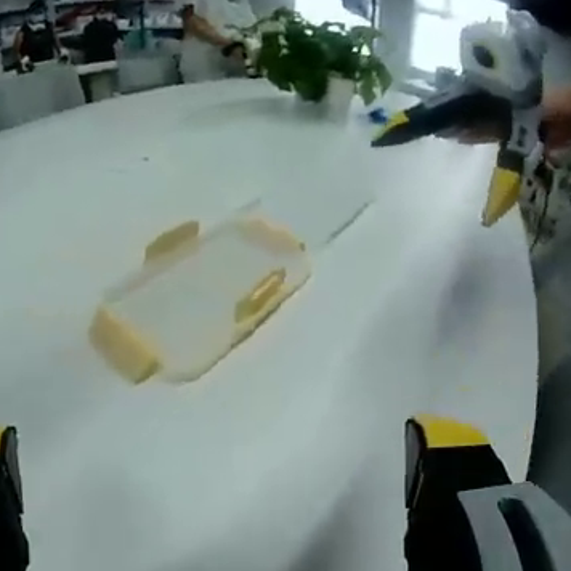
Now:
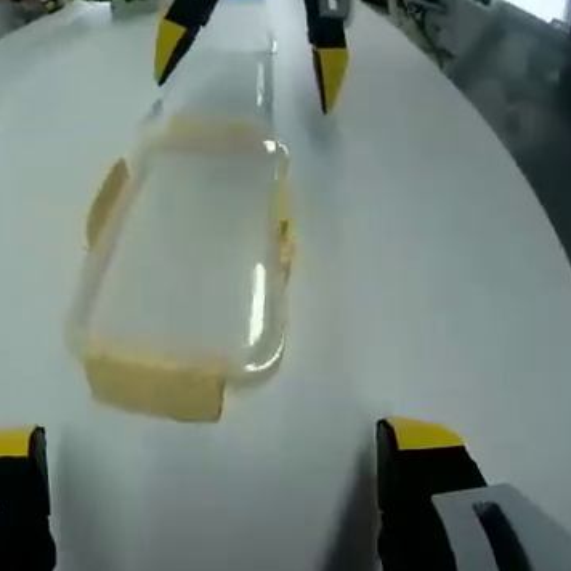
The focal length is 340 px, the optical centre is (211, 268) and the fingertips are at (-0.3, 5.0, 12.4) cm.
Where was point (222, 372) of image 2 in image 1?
[158, 360]
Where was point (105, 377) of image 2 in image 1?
[98, 325]
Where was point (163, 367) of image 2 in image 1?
[131, 340]
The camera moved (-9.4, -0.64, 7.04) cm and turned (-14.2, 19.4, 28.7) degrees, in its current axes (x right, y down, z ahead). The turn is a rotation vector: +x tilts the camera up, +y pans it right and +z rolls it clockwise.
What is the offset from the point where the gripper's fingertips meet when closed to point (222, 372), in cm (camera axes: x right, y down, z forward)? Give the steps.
Match in image 1: (158, 360)
Lens distortion: small
Corrected for the turn = (158, 360) rotated by (14.2, -19.4, -28.7) degrees = (74, 325)
Disparity in x = 74 - 222 = -148 px
Pixels from centre = 74 - 211 = -137 px
Depth = (focal length · move right - pixels from centre · move ahead) / disparity = (340 · (-9.4) - (-137) · 7.04) / (-148) = (-3196 - (-964.48)) / (-148) = -2231.52 / (-148) = 15.1 cm
Right of the camera ≈ 0.5 cm
Down from the camera ≈ 4.8 cm
From the fingertips = (right, down, depth) - fingertips = (0.5, 4.8, 15.1) - (-0.3, 5.0, 12.4) = (0.8, -0.2, 2.7) cm
If I closed now, would that point be between the fingertips? no
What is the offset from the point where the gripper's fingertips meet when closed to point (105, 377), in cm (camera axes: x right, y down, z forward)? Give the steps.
Match in image 1: (98, 325)
Lens distortion: small
Corrected for the turn = (98, 325) rotated by (14.2, -19.4, -28.7) degrees = (-11, 330)
Disparity in x = -11 - 105 = -116 px
Pixels from centre = -11 - 211 = -222 px
Depth = (focal length · move right - pixels from centre · move ahead) / disparity = (340 · (-9.4) - (-222) · 7.04) / (-116) = (-3196 - (-1562.88)) / (-116) = -1633.12 / (-116) = 14.1 cm
Right of the camera ≈ -4.8 cm
Down from the camera ≈ 4.9 cm
From the fingertips = (right, down, depth) - fingertips = (-4.8, 4.9, 14.1) - (-0.3, 5.0, 12.4) = (-4.5, -0.1, 1.7) cm
If I closed now, would that point be between the fingertips? no
